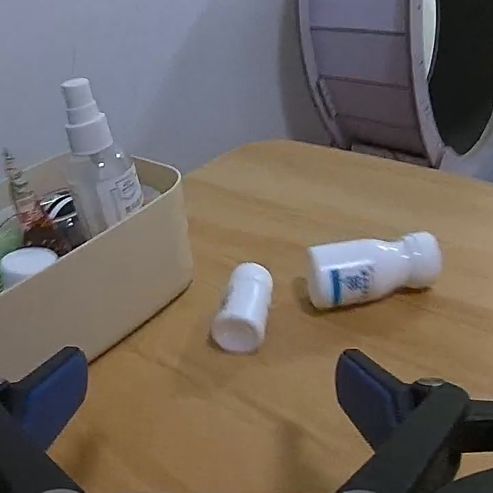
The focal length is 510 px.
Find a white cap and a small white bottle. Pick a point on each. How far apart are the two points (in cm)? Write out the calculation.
White cap: at (27, 263), depth ≈ 23.7 cm
Small white bottle: at (242, 307), depth ≈ 25.7 cm
Difference across the image ≈ 10.7 cm
Depth difference = 25.7 − 23.7 = 2.0 cm
Total distance = √(difference across the image² + depth difference²) = √(10.7² + 2.0²) = 10.9 cm
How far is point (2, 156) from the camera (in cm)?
83.0
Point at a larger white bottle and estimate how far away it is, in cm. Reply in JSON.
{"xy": [372, 270], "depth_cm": 26.1}
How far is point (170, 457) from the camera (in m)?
0.213
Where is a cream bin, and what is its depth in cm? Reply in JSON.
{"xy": [122, 272], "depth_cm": 26.5}
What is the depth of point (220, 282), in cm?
32.2
